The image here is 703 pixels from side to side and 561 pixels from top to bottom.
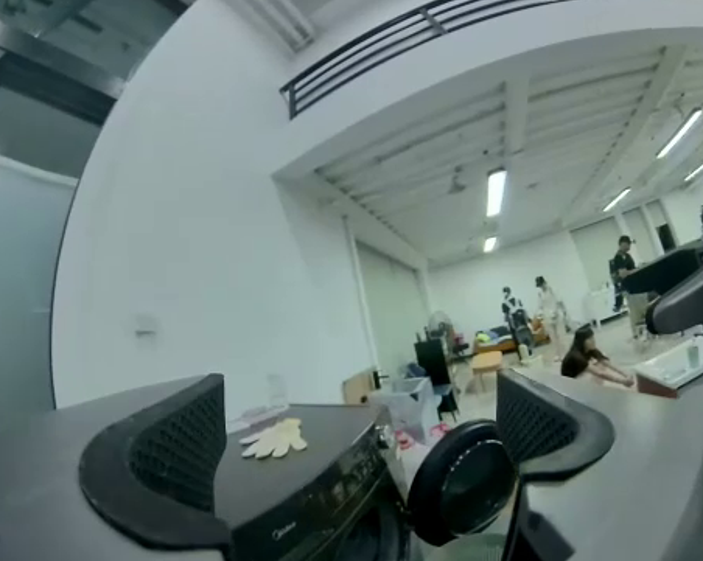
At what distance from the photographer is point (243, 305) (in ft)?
4.173

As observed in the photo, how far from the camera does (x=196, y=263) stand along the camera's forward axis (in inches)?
42.36

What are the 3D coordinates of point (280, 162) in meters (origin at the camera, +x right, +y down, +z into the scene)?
(-0.570, -0.933, 1.696)

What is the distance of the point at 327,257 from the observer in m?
2.195

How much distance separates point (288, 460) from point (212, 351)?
2.673 feet

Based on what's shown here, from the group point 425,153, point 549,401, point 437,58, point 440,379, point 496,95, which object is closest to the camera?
point 549,401

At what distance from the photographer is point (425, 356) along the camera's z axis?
3.138 metres

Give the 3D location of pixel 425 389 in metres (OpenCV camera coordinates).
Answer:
(0.646, 0.975, 1.953)

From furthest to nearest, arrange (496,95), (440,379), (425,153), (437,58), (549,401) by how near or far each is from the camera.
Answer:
(440,379)
(425,153)
(496,95)
(437,58)
(549,401)

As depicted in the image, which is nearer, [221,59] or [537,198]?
[221,59]

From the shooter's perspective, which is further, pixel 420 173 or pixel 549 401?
pixel 420 173

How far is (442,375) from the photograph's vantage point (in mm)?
2965

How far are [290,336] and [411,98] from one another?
1.733 meters

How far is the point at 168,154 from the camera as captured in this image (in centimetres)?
99.7

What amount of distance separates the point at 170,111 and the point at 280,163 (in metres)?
0.876

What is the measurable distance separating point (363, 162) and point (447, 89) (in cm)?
111.2

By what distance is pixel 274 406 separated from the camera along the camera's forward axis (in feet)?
2.685

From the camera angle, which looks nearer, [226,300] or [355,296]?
[226,300]

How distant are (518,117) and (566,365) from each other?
243.0 cm

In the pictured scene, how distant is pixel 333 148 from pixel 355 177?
82.1cm

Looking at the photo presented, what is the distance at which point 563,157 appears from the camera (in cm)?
215.0

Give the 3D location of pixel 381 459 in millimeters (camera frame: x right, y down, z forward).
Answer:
(77, 479, 549)

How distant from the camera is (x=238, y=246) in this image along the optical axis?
52.77 inches
